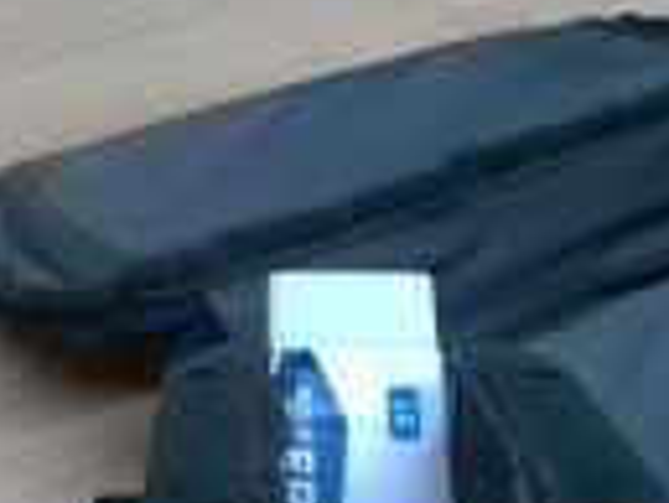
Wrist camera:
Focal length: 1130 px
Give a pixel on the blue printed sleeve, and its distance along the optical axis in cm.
x=350, y=495, 10.2 cm

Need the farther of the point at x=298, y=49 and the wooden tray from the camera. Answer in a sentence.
The camera can't see the wooden tray from here.

